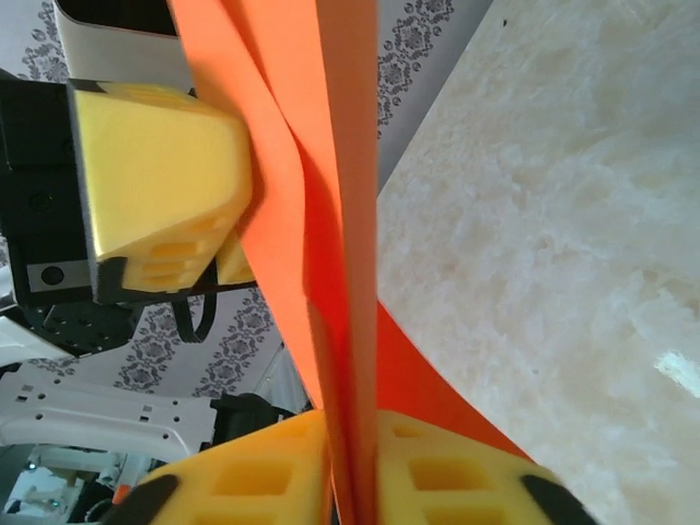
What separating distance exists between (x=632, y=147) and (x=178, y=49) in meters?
0.33

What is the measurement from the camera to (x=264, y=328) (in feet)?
2.55

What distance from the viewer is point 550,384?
0.31 m

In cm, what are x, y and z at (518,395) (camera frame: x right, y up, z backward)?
(12.8, -9.7, -32.5)

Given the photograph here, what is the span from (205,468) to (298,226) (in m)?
0.04

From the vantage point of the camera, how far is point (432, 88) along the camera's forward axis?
681 mm

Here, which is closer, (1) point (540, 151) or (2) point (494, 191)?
(1) point (540, 151)

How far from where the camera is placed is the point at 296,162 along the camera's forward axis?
7.0 cm

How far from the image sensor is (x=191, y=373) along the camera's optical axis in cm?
77.8

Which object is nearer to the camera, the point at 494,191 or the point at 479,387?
the point at 479,387

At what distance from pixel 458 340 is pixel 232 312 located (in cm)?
46.5

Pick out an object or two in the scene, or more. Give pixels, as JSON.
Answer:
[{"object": "folded layers", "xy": [350, 218]}]

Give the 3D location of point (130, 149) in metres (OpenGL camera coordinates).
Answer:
(-0.040, 0.021, -0.077)

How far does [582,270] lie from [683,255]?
2.62 inches

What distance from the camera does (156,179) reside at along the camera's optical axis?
78 mm

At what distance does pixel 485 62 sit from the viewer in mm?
573

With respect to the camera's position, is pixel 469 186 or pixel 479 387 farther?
pixel 469 186

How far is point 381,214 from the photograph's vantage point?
0.66 metres
